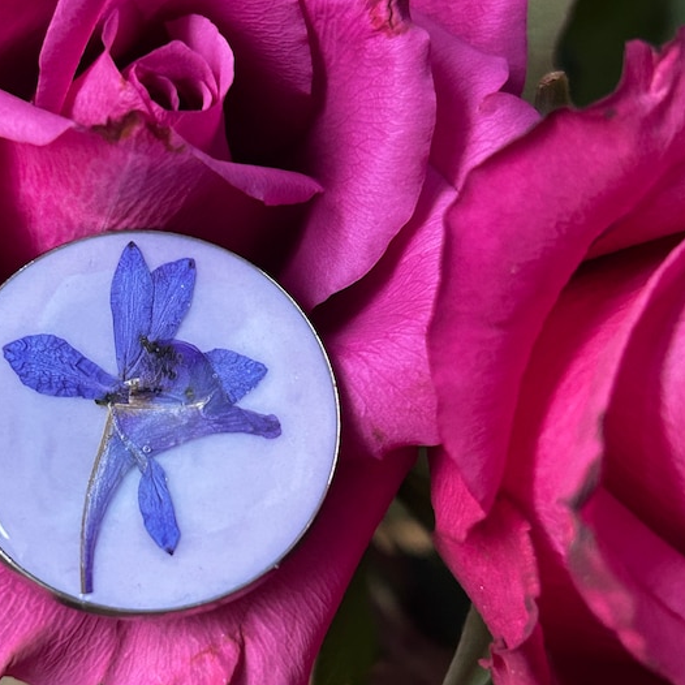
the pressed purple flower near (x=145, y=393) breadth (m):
0.023
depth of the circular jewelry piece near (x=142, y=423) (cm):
17.0
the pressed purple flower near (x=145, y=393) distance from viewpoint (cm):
17.1
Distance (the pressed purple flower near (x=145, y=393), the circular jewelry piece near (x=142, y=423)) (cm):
0.3
